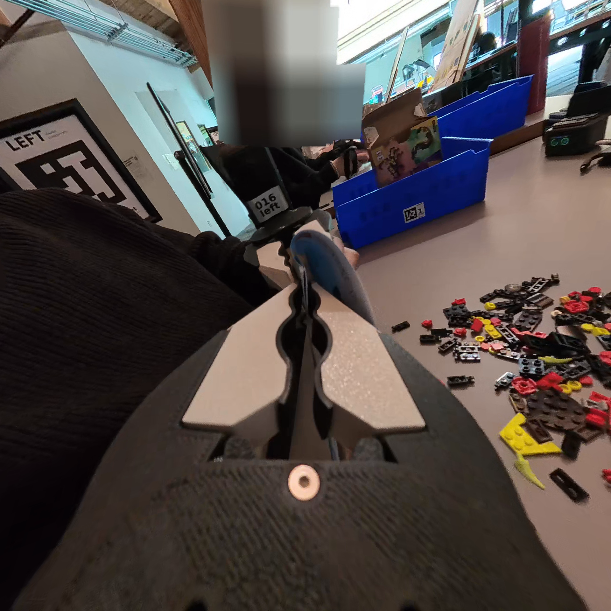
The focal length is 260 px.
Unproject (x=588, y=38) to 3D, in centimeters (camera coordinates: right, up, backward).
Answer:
(200.7, 189.4, -181.9)

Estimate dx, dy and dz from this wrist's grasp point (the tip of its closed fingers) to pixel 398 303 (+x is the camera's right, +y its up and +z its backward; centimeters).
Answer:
(13.3, -1.2, -21.3)

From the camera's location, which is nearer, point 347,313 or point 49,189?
point 347,313

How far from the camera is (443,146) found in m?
0.61

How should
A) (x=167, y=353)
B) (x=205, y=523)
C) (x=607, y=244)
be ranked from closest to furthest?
(x=205, y=523), (x=167, y=353), (x=607, y=244)

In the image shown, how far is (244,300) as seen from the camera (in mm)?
412

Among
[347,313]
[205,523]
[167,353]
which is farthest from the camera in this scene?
[167,353]

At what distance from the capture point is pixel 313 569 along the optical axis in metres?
0.04

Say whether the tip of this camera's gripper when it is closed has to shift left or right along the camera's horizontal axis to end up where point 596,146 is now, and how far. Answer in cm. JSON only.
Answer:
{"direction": "right", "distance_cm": 55.1}

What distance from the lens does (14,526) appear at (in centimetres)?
15.4

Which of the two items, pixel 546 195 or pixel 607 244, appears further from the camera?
pixel 546 195

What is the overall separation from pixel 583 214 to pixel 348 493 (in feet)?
1.68

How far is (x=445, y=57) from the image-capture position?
1.08 m

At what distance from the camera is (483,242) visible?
1.304ft

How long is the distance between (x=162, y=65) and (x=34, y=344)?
6.13m

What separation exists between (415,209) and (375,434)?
0.54m

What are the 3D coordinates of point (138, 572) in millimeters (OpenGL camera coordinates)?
(-26, -41, -39)

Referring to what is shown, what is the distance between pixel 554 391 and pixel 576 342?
0.06 metres

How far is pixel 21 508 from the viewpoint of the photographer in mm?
156

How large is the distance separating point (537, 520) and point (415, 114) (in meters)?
0.68

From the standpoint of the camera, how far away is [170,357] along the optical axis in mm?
256

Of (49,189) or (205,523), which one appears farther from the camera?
(49,189)

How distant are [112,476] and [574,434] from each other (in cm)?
26.2

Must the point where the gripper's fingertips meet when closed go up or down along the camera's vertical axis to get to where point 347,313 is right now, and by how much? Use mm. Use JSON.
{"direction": "down", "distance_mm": 18}

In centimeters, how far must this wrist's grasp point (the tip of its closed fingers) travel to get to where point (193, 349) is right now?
18.7

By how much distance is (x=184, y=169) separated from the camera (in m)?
0.87

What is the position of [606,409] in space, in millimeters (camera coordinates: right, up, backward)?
(210, -72, -179)
